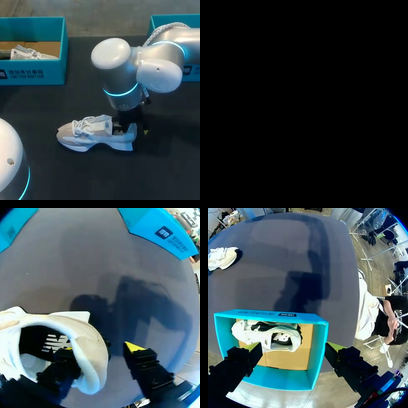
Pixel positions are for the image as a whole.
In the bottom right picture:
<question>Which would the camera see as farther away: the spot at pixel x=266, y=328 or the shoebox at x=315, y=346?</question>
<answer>The shoebox at x=315, y=346</answer>
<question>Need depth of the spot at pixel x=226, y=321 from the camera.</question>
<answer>9.2 in</answer>
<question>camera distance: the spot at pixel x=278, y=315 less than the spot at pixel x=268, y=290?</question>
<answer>Yes</answer>
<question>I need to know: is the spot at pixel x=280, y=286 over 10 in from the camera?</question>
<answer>Yes</answer>
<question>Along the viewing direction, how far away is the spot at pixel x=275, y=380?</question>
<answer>10.5 in</answer>
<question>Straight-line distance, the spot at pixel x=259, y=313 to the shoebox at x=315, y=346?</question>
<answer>9.1 in</answer>
